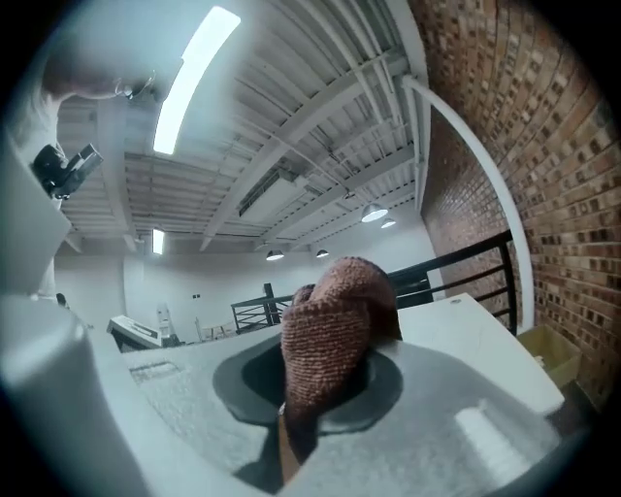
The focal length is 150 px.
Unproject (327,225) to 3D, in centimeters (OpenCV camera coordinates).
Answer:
(58.0, -92.3, 547.6)

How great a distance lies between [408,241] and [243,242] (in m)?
6.210

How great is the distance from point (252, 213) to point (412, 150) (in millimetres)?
3361

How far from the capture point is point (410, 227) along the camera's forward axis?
501.4 cm

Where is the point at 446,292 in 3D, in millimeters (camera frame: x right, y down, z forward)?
(4825, 1523, 4072)

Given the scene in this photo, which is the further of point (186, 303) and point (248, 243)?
point (248, 243)

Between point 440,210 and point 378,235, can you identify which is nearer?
point 440,210

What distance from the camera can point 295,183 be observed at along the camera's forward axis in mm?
2265

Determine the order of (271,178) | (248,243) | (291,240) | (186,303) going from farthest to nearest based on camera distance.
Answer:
(291,240), (248,243), (186,303), (271,178)

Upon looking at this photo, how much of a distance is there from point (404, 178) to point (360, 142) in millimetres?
2226

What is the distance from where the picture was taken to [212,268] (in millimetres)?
3969

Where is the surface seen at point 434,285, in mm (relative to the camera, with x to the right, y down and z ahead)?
(4791, 1402, 4723)

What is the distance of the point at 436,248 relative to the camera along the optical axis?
4187 millimetres

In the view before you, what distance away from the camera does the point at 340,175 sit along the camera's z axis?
2.840 m

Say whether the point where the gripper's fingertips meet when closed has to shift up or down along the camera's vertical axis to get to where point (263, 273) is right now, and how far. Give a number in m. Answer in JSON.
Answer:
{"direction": "down", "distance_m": 0.798}

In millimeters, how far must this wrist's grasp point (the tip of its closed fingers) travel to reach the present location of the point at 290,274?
6133

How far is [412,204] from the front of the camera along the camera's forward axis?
16.062 ft

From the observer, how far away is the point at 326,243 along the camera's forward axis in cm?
673.6

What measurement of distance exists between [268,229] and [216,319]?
3176mm

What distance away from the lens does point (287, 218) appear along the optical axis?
4.100 meters

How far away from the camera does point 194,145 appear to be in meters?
1.316

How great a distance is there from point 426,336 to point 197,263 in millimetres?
4966

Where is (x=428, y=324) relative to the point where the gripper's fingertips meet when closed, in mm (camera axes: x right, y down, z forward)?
(527, 280, 409)

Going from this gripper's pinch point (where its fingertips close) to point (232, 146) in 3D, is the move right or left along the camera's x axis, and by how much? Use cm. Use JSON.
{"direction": "left", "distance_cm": 104.1}

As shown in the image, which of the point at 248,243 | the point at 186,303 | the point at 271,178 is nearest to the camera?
the point at 271,178

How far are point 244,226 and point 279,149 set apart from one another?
2928 millimetres

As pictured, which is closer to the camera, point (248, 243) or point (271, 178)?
point (271, 178)
